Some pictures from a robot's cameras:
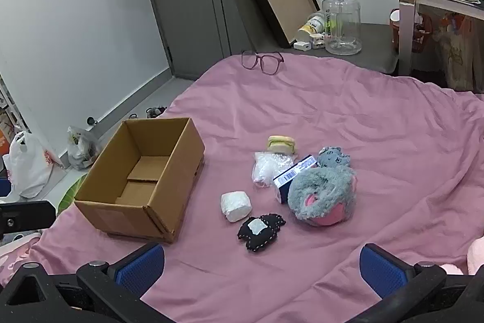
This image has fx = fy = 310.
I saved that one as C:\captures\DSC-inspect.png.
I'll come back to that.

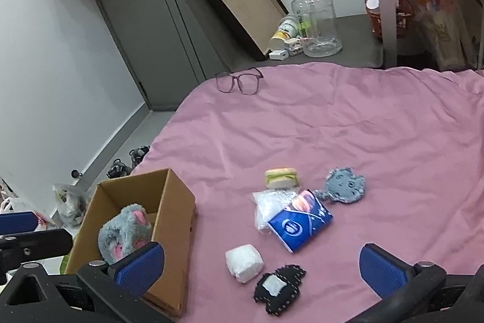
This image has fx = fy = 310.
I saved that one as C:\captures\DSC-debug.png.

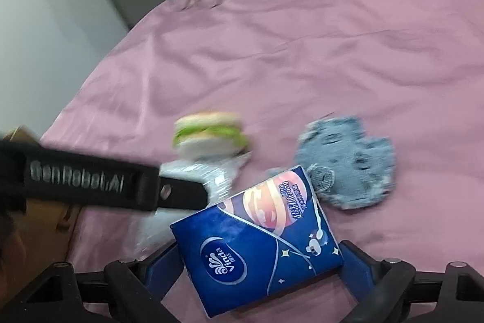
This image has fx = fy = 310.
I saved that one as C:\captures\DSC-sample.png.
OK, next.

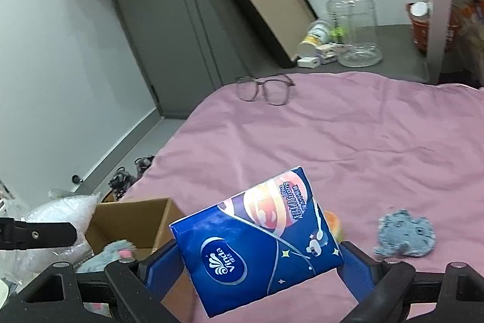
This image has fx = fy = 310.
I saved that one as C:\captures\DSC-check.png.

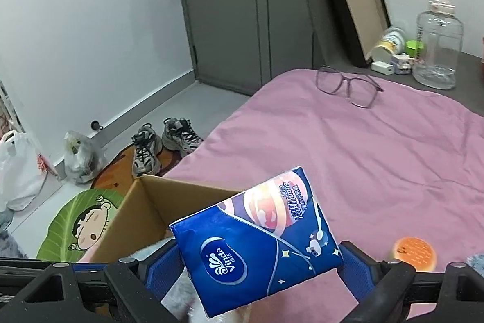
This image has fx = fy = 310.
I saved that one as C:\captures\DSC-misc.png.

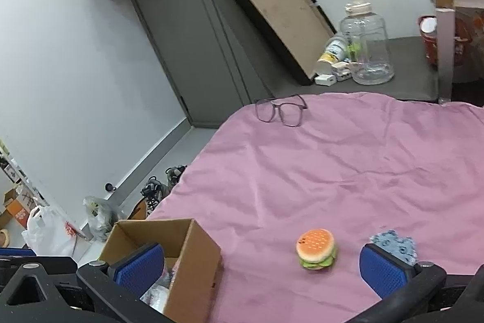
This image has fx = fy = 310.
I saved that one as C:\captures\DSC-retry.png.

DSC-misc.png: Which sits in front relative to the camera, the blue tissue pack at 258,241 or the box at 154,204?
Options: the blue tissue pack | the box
the blue tissue pack

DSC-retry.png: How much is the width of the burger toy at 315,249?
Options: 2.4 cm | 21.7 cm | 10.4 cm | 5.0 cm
5.0 cm

